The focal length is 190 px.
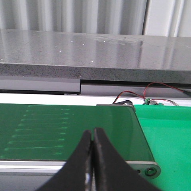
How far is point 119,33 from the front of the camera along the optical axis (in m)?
1.05

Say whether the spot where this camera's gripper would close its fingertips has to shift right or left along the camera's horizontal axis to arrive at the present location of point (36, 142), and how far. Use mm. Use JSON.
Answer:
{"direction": "left", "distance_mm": 87}

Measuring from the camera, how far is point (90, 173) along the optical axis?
0.258 ft

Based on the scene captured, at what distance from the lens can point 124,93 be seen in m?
0.57

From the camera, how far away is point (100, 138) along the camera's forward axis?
10.0cm

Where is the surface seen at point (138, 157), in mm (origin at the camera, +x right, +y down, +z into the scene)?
(59, 85, 270)

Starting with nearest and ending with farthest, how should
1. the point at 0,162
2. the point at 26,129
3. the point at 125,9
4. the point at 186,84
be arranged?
the point at 0,162, the point at 26,129, the point at 186,84, the point at 125,9

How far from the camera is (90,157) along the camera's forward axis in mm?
85

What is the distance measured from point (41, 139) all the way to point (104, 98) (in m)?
0.29

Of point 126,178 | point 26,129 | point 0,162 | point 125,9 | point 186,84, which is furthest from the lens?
point 125,9

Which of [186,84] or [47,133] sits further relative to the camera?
[186,84]

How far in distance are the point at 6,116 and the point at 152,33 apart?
0.90m

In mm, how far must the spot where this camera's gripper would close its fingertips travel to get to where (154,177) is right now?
189

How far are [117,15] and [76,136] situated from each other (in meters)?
0.86

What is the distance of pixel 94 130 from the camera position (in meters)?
0.11

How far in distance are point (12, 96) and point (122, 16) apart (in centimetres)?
73.3

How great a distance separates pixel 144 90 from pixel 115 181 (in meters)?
0.52

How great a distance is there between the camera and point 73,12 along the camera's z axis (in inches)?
39.18

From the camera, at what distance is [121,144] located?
292mm

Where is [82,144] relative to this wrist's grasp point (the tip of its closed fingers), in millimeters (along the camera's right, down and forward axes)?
(-6, -6, -24)

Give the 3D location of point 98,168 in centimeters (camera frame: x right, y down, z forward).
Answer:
(0.1, 3.1, 8.5)

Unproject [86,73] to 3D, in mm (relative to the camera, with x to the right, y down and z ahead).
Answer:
(-26, -60, 532)

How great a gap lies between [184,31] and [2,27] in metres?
0.94

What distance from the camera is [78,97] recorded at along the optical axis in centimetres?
55.3

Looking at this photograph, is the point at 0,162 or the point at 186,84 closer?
the point at 0,162

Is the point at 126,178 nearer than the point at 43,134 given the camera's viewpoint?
Yes

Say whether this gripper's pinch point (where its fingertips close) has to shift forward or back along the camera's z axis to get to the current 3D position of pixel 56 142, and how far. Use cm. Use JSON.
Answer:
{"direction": "forward", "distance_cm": 17.3}
